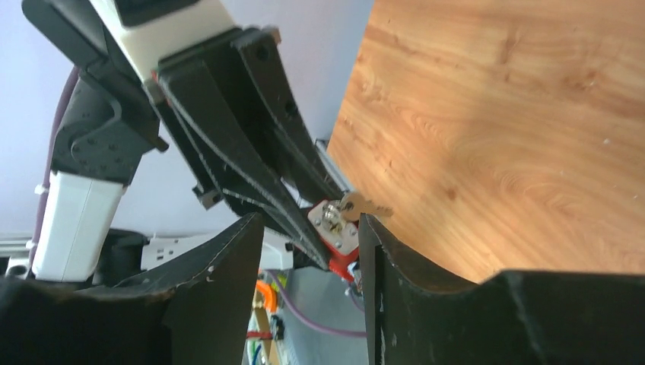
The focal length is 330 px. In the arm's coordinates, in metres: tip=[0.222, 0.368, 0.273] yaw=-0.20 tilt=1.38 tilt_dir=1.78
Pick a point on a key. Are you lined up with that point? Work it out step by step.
Key: at (354, 204)
Where the gripper would land, going straight down: (604, 235)
Error right in the picture ≈ -0.007 m
Error up in the picture ≈ 0.011 m
Picture right, in the arm's axes = (cos(yaw), sin(yaw)) = (cos(-0.20), sin(-0.20)) = (0.980, -0.199)
Picture up, in the arm's axes = (-sin(yaw), cos(yaw)) = (0.199, 0.980)
Move = error right × picture right + error up × picture up = -0.007 × (0.980, -0.199) + 0.011 × (0.199, 0.980) = (-0.005, 0.012) m
Goal = tip + move = (0.222, 0.368) + (-0.005, 0.012) = (0.217, 0.380) m
Length of the move = √((-0.005)² + 0.012²) = 0.013 m
Lined up (within 0.02 m)? 0.013 < 0.02, so yes
